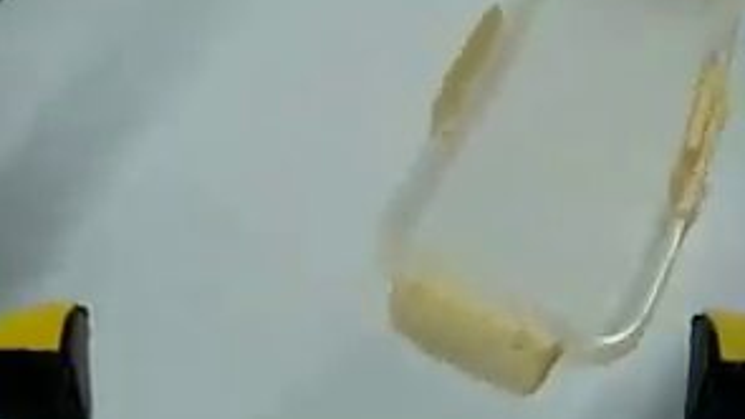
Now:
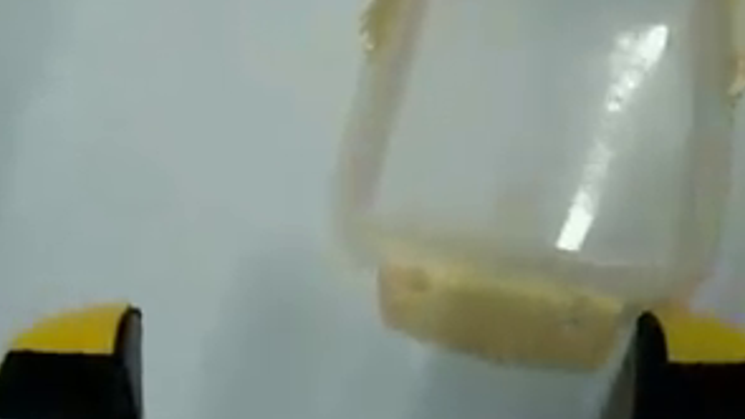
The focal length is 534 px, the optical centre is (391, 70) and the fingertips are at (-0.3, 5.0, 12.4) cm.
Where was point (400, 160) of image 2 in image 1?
[432, 213]
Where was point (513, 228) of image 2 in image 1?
[502, 274]
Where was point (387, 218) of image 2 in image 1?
[412, 254]
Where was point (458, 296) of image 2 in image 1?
[444, 311]
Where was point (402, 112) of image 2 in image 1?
[443, 181]
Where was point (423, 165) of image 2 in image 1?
[447, 219]
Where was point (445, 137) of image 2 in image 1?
[469, 203]
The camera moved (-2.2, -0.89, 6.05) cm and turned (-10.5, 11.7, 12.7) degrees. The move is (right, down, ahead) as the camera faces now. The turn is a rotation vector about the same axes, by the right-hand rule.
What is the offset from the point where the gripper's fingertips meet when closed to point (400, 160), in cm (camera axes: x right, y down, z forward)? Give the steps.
In image 1: (432, 213)
Lens distortion: small
Corrected for the turn = (432, 213) rotated by (10.5, -11.7, -12.7) degrees = (343, 112)
Parallax in x = 343 - 400 = -57 px
Pixels from centre = 343 - 391 = -48 px
Depth = (focal length * move right - pixels from centre * move ahead) / parallax = (534 * (-2.2) - (-48) * 6.05) / (-57) = (-1174.8 - (-290.4)) / (-57) = -884.4 / (-57) = 15.5 cm
Right of the camera = (x - centre x) * depth / focal length = (400 - 391) * 15.5 / 534 = 0.3 cm
Down from the camera = (y - centre y) * depth / focal length = (160 - 70) * 15.5 / 534 = 2.6 cm
From the fingertips = (right, down, depth) - fingertips = (0.3, 2.6, 15.5) - (-0.3, 5.0, 12.4) = (0.6, -2.4, 3.1) cm
If I closed now, would that point be between the fingertips? no
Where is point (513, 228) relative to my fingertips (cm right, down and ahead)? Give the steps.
In image 1: (502, 274)
Lens distortion: large, but it has little effect on this depth
Corrected for the turn = (502, 274) rotated by (10.5, -11.7, -12.7) degrees = (418, 149)
Parallax in x = 418 - 513 = -95 px
Pixels from centre = 418 - 391 = 27 px
Depth = (focal length * move right - pixels from centre * move ahead) / parallax = (534 * (-2.2) - 27 * 6.05) / (-95) = (-1174.8 - 163.35) / (-95) = -1338.15 / (-95) = 14.1 cm
Right of the camera ~ 3.4 cm
Down from the camera ~ 4.3 cm
From the fingertips = (right, down, depth) - fingertips = (3.4, 4.3, 14.1) - (-0.3, 5.0, 12.4) = (3.7, -0.7, 1.7) cm
If I closed now, would that point be between the fingertips? no
